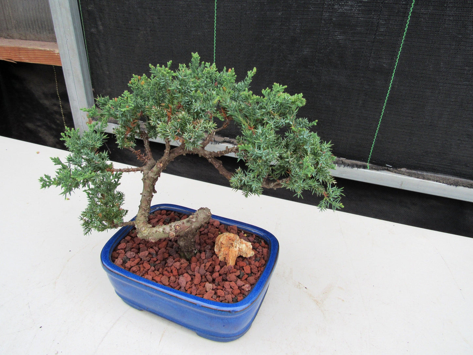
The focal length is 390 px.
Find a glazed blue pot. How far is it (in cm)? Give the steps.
Position in the image: (187, 303)
Endpoints: (109, 276), (262, 300)
Size in the image = √((262 − 109)² + (300 − 276)²) = 155 px
Physical size ≈ 17.2 cm
Distance = focal length × physical size ÷ size in the image = 390 × 17.2 ÷ 155 = 43.3 cm
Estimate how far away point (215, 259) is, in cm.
48.0
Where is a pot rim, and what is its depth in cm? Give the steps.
Position in the image: (184, 294)
Endpoints: (100, 254), (273, 270)
Size in the image = √((273 − 100)² + (270 − 254)²) = 174 px
Physical size ≈ 19.7 cm
Distance = focal length × physical size ÷ size in the image = 390 × 19.7 ÷ 174 = 44.2 cm
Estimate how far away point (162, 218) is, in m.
0.530
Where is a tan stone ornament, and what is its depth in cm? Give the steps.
Position in the image: (231, 248)
Endpoints: (215, 245), (254, 252)
Size in the image = √((254 − 215)² + (252 − 245)²) = 40 px
Physical size ≈ 4.8 cm
Distance = focal length × physical size ÷ size in the image = 390 × 4.8 ÷ 40 = 46.8 cm
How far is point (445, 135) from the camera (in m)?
0.640
